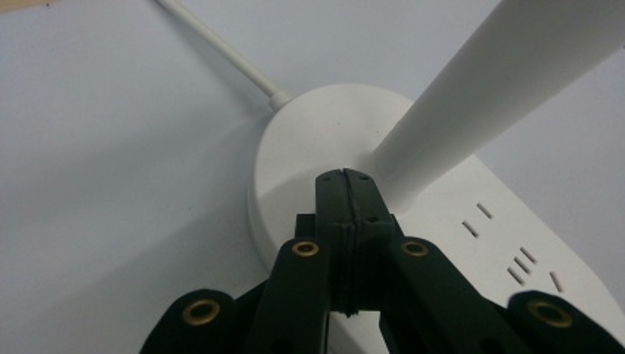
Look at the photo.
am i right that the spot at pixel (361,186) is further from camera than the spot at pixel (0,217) No
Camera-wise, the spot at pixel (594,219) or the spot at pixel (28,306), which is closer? The spot at pixel (28,306)
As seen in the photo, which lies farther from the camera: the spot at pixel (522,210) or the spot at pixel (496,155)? The spot at pixel (496,155)
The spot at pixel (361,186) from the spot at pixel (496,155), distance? 14.4 centimetres
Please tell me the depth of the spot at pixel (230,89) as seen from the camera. 16.3 centimetres
